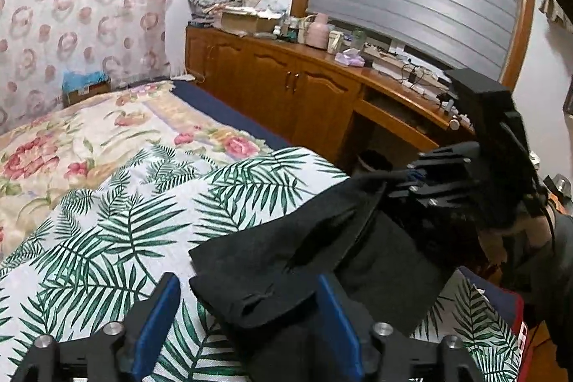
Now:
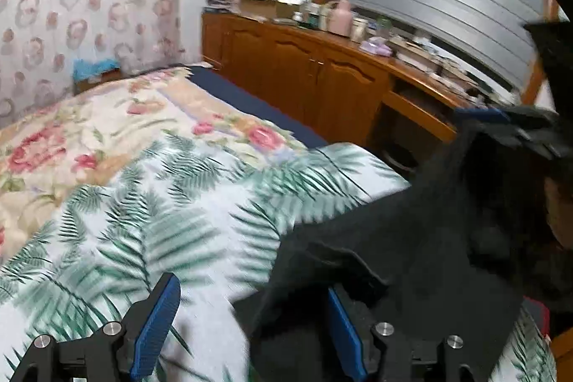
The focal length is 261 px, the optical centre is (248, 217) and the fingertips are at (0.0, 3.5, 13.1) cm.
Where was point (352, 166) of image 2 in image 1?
[296, 164]
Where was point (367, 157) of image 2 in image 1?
[312, 157]
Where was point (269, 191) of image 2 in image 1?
[224, 183]
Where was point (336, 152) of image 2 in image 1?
[284, 154]
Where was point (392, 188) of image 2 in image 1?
[333, 181]
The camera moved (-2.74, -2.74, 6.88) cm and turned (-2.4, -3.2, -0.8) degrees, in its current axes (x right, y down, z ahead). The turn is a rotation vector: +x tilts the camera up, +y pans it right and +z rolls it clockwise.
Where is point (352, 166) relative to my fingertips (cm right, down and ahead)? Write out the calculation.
In image 1: (296, 164)
Lens distortion: too large to triangulate
Depth by eye ≈ 25.3 cm
Right of the camera ≈ 10.9 cm
Down from the camera ≈ -5.3 cm
Offset = (right, down, depth) - fingertips = (10.9, -5.3, 25.3) - (0.0, 3.5, 13.1) = (10.9, -8.8, 12.2) cm
If I closed now, would that point be between the fingertips? no
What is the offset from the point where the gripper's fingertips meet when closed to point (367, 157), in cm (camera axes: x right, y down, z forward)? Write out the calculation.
In image 1: (312, 157)
Lens distortion: too large to triangulate
Depth by eye ≈ 26.9 cm
Right of the camera ≈ 13.6 cm
Down from the camera ≈ -6.8 cm
Offset = (right, down, depth) - fingertips = (13.6, -6.8, 26.9) - (0.0, 3.5, 13.1) = (13.6, -10.3, 13.8) cm
If I closed now, would that point be between the fingertips? no
